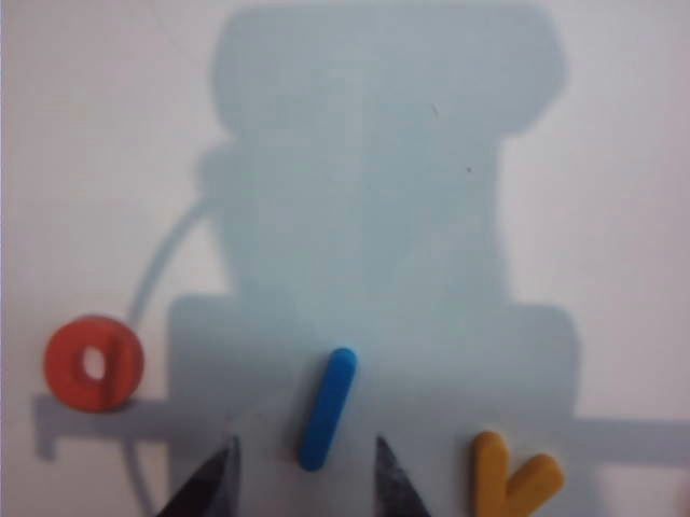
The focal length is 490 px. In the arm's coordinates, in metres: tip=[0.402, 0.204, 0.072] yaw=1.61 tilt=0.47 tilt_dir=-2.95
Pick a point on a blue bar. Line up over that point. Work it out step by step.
Blue bar: pixel (326, 407)
Where the gripper would land: (323, 400)
Error right in the image ≈ 0.001 m
Error up in the image ≈ -0.002 m
Image right, in the arm's axes = (cos(yaw), sin(yaw)) = (cos(1.61), sin(1.61)) = (-0.039, 0.999)
Image up, in the arm's axes = (-sin(yaw), cos(yaw)) = (-0.999, -0.039)
Move = error right × image right + error up × image up = 0.001 × (-0.039, 0.999) + (-0.002) × (-0.999, -0.039) = (0.002, 0.001) m
Target = tip + move = (0.402, 0.204) + (0.002, 0.001) = (0.404, 0.205) m
Length of the move = √(0.002² + 0.001²) = 0.002 m
Lined up before the move (within 0.02 m)? 0.002 < 0.02, so yes
